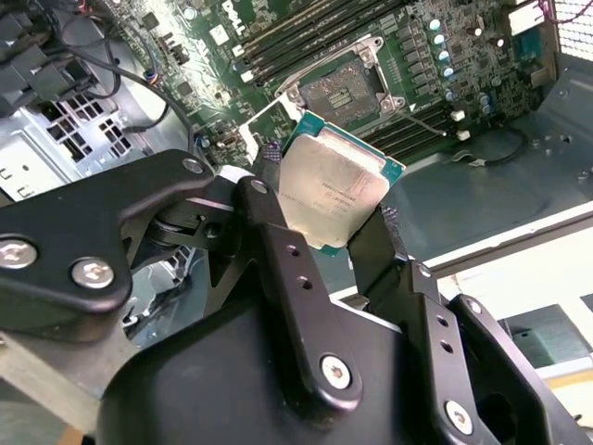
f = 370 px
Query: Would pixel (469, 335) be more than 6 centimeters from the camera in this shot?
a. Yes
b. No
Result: a.
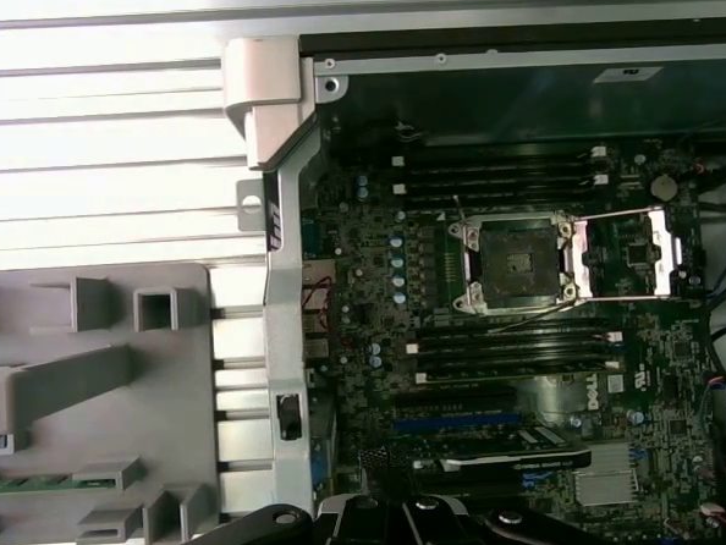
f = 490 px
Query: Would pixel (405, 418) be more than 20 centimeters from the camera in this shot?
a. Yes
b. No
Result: a.
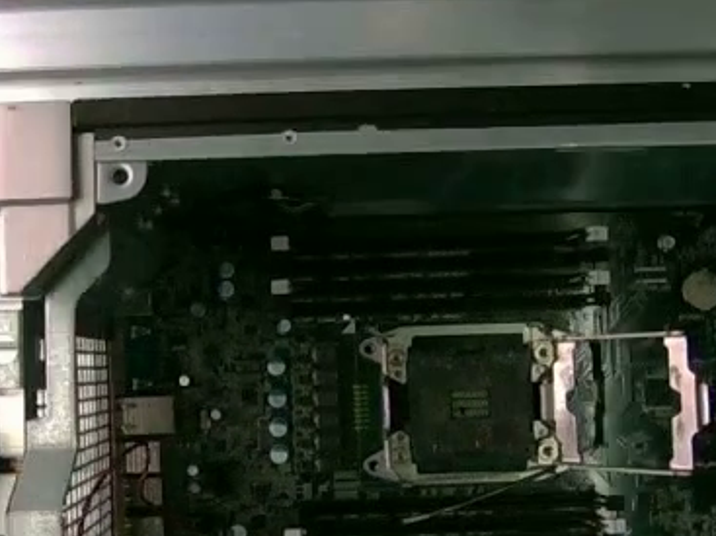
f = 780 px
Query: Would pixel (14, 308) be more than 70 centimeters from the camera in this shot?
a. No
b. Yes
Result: a.
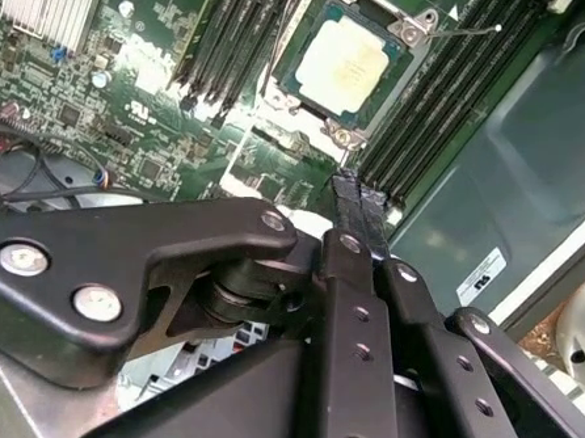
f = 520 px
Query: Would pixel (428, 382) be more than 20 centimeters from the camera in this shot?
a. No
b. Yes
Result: a.
